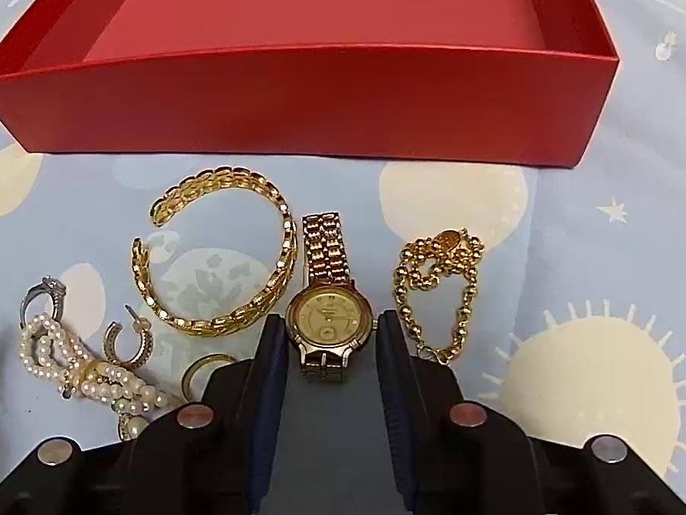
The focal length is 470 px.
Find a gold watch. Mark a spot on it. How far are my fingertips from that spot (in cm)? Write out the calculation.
Where the fingertips would meet: pixel (333, 334), depth ≈ 12.9 cm
Gold watch: pixel (326, 316), depth ≈ 12.4 cm
Ahead = object depth - fingertip depth = 12.4 - 12.9 = -0.5 cm
Right of the fingertips ≈ -0.2 cm
Down from the fingertips ≈ -0.7 cm
Distance = √(ahead² + right² + down²) = √((-0.5)² + (-0.2)² + (-0.7)²) = 0.9 cm
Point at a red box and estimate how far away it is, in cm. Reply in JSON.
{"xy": [335, 32], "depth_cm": 20.7}
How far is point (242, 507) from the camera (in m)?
0.07
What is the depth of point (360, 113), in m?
0.14
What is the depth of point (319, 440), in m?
0.12
